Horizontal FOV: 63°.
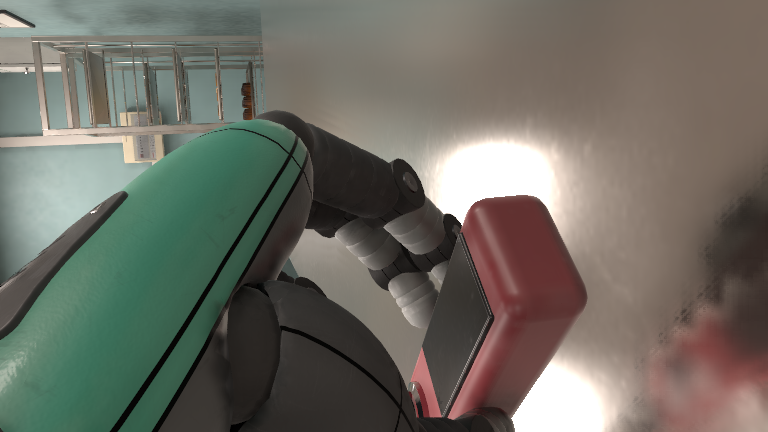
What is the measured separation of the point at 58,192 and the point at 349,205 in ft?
14.229

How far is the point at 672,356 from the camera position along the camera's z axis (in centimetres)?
18.1

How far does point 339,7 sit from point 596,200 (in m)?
0.452

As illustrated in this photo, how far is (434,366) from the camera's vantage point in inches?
7.61

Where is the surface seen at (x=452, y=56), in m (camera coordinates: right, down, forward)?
(0.036, -0.083, 0.329)

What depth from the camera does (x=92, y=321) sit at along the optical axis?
0.081 m

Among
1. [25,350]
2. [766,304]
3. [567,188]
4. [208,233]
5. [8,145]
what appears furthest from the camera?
[8,145]

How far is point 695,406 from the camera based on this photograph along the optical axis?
6.82 inches

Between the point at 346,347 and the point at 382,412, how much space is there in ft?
0.047

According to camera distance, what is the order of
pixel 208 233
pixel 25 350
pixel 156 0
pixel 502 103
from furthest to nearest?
pixel 156 0, pixel 502 103, pixel 208 233, pixel 25 350

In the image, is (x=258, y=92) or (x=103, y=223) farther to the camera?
(x=258, y=92)

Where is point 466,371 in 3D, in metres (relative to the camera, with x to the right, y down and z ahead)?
(0.022, 0.041, 0.166)

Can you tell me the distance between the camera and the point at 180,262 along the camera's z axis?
0.093m

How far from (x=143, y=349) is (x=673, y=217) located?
5.83 inches

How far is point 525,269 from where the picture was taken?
0.469ft

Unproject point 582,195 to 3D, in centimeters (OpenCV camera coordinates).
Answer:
(6.9, -0.7, 22.0)

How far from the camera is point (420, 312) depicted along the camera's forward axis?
20.1 centimetres

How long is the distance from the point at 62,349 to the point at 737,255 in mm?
149

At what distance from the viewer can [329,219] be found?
0.605 feet

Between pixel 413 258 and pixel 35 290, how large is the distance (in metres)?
0.121

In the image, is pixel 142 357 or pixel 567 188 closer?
pixel 142 357

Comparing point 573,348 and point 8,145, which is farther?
point 8,145

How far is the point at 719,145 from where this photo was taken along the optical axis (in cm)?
15.8
